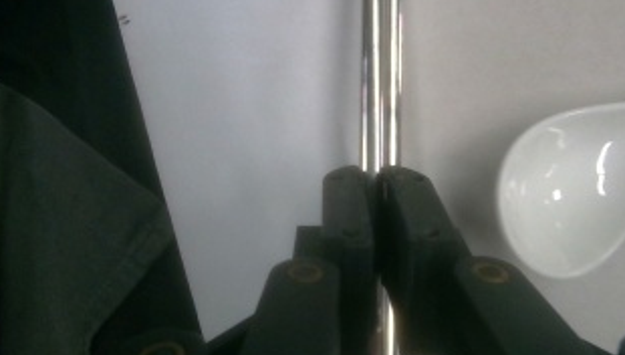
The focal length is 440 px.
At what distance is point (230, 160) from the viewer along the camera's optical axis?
133 mm

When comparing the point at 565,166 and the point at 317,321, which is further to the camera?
the point at 565,166

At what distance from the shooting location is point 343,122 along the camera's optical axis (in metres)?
0.132

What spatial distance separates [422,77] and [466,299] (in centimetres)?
8.5

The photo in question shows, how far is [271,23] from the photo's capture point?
0.427 ft

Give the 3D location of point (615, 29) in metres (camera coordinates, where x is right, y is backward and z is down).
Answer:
(0.094, -0.129, -0.046)

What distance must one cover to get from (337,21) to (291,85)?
24 millimetres

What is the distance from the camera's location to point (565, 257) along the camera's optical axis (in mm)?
114

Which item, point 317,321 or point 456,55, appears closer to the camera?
point 317,321

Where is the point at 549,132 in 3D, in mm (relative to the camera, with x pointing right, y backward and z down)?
(65, -117, -13)

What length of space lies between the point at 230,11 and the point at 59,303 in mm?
138

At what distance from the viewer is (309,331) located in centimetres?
5.5

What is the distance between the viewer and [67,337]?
7.33 inches

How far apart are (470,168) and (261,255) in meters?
0.069

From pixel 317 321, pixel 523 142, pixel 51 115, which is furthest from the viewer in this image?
pixel 51 115

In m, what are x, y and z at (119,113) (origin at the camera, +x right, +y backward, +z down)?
(-0.077, -0.178, -0.025)

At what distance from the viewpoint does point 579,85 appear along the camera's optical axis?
130 mm

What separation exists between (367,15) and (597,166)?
0.262ft

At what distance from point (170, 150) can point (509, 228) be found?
0.098 meters

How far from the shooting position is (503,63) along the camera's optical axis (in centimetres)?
13.0

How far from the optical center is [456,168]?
0.132 m

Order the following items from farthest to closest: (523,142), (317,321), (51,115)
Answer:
(51,115), (523,142), (317,321)
